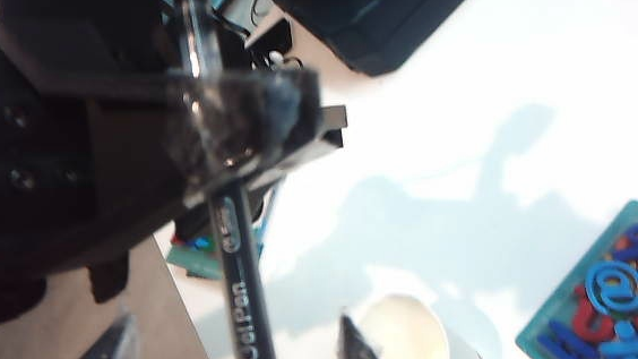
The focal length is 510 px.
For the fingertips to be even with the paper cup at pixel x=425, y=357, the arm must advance 15.5 centimeters.
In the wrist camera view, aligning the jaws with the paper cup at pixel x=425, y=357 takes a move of 10.2 centimeters to the right and 23.5 centimeters down.
